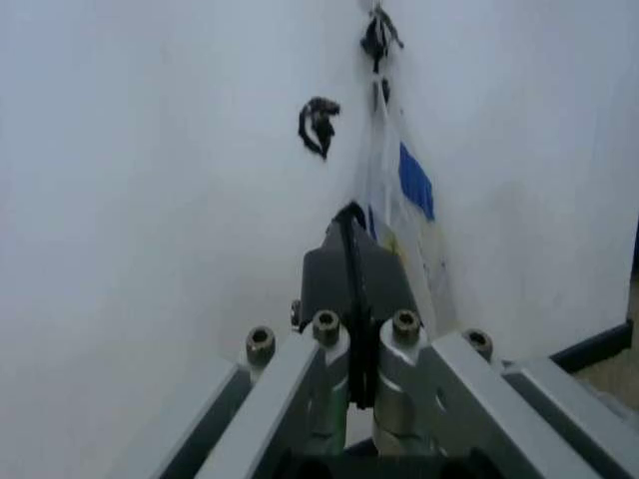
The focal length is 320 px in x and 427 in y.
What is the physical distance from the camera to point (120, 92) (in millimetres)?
421

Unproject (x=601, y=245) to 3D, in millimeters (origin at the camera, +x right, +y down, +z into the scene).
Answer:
(562, 8, 634)

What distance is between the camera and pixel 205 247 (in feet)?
1.614

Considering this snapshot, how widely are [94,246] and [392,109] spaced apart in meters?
0.454

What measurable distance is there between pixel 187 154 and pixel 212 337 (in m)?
0.225

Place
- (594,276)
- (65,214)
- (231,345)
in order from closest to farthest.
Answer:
(65,214) → (231,345) → (594,276)

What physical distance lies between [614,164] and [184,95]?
74.5cm

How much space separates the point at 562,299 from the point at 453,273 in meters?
0.262

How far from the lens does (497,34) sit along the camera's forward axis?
0.493 m

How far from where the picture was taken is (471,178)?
54.6cm

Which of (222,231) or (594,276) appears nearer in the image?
(222,231)

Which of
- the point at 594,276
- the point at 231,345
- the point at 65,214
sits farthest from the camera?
the point at 594,276

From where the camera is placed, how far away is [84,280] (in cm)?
47.1

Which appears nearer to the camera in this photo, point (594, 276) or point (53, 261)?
point (53, 261)

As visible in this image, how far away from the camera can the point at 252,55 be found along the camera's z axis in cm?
43.9

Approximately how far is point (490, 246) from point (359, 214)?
0.848 ft

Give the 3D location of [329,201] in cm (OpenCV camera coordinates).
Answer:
(2.0, -4.7, 51.0)

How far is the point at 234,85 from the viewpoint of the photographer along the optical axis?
17.48 inches

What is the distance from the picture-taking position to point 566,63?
0.526m

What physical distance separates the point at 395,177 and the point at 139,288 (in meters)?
0.398

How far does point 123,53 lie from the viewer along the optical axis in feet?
1.345

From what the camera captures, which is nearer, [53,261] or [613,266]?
[53,261]

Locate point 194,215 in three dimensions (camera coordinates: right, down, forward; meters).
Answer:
(-0.182, -0.028, 0.477)
